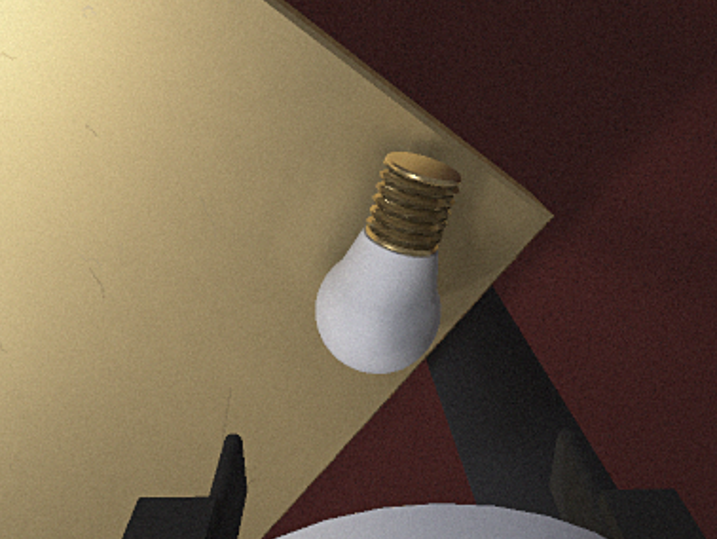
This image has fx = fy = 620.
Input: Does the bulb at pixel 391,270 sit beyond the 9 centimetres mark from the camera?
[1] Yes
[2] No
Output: [1] Yes
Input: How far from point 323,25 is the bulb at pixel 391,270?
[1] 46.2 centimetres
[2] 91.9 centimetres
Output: [2] 91.9 centimetres
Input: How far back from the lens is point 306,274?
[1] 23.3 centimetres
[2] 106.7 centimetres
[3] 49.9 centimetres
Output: [1] 23.3 centimetres
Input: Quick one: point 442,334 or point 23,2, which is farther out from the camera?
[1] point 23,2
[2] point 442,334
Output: [2] point 442,334
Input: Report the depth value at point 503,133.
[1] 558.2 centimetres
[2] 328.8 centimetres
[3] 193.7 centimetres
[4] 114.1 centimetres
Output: [4] 114.1 centimetres
